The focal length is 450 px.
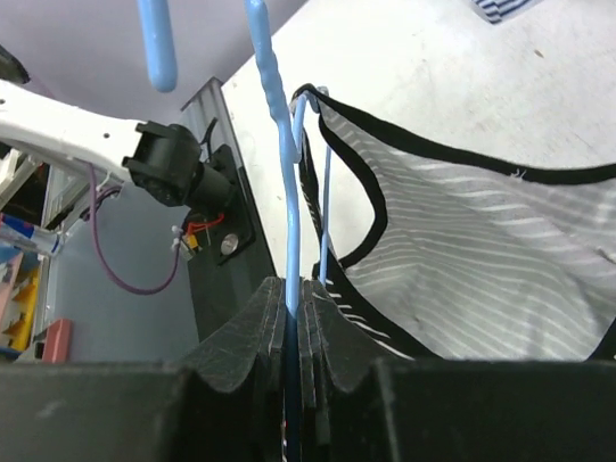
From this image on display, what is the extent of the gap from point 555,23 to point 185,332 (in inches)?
21.11

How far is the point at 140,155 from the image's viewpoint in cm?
51.5

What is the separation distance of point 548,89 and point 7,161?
4.992 feet

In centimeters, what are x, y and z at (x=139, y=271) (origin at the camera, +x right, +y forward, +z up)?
(-27.1, 71.2, -6.5)

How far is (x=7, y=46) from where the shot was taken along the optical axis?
2.173ft

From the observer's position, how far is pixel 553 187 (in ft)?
1.184

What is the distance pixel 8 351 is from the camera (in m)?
2.158

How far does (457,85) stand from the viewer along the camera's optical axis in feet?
1.520

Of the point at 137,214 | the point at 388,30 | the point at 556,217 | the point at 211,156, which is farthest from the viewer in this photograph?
the point at 137,214

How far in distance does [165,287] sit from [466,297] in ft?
1.428

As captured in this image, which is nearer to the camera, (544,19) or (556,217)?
(556,217)

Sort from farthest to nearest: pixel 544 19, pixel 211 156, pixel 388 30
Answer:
pixel 211 156
pixel 388 30
pixel 544 19

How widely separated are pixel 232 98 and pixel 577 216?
563 millimetres

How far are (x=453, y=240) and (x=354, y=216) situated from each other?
0.126 metres

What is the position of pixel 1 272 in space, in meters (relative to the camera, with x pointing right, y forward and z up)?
(-1.726, 2.453, -0.235)

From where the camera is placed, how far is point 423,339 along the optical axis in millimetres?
378

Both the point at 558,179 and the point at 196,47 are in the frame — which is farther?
the point at 196,47

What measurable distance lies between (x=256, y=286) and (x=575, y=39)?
0.402 metres

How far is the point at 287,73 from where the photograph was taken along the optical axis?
26.41 inches

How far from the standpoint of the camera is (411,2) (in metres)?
0.559

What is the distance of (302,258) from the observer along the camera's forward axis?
501 mm

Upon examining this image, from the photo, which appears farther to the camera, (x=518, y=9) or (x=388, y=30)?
(x=388, y=30)

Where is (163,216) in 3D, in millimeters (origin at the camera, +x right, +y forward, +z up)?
(-238, 732, 24)
